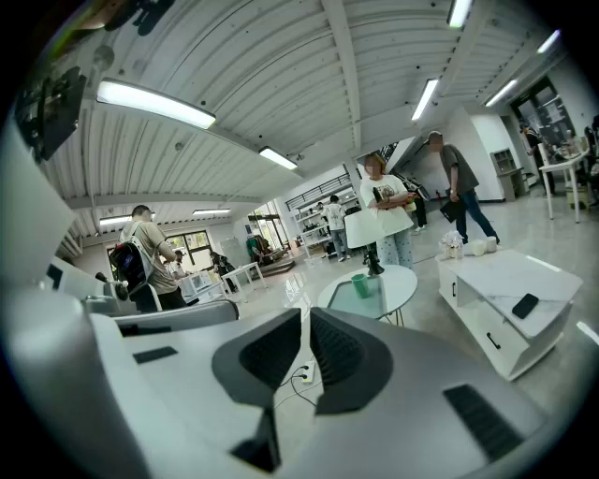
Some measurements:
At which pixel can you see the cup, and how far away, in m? column 360, row 286, 0.5 m
